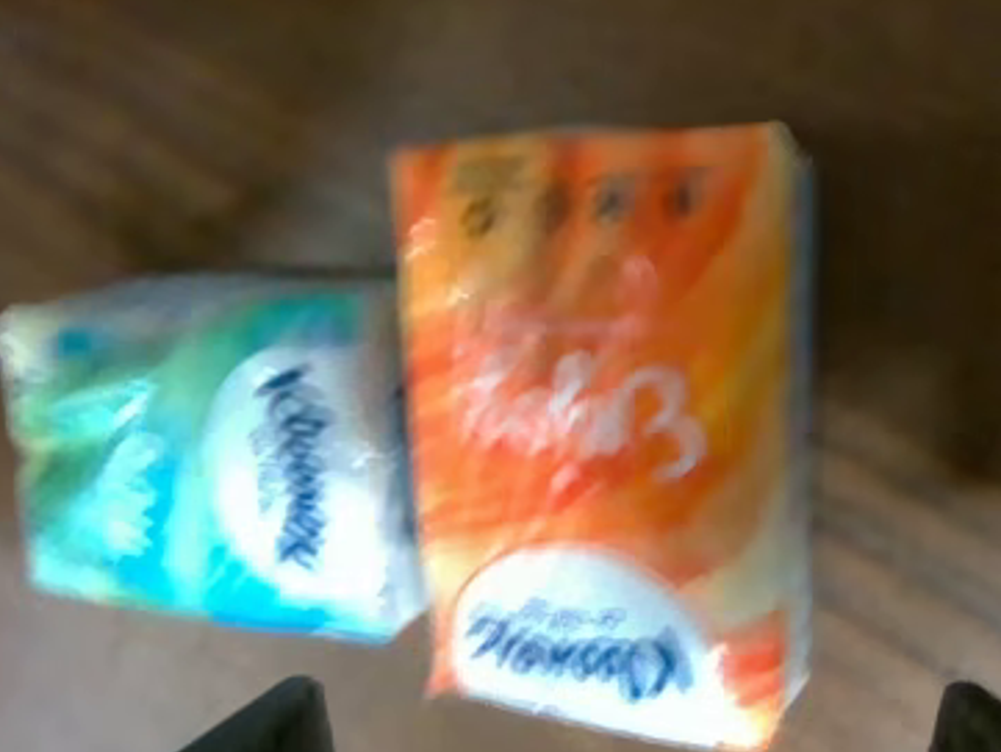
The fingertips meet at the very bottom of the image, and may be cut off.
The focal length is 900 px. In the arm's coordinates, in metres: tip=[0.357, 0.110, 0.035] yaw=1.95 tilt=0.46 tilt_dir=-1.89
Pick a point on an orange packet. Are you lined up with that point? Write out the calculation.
Orange packet: at (608, 251)
Where the gripper would land: (666, 673)
Offset right in the image ≈ -0.008 m
Offset up in the image ≈ 0.050 m
Image right, in the arm's axes = (cos(yaw), sin(yaw)) = (cos(1.95), sin(1.95)) = (-0.370, 0.929)
Image up, in the arm's axes = (-sin(yaw), cos(yaw)) = (-0.929, -0.370)
Move = offset right · image right + offset up · image up = -0.008 · (-0.370, 0.929) + 0.050 · (-0.929, -0.370) = (-0.043, -0.026) m
Goal = tip + move = (0.357, 0.110) + (-0.043, -0.026) = (0.314, 0.084) m
Length of the move = √((-0.043)² + (-0.026)²) = 0.050 m
Lined up (within 0.02 m)? 0.050 ≥ 0.02, so no
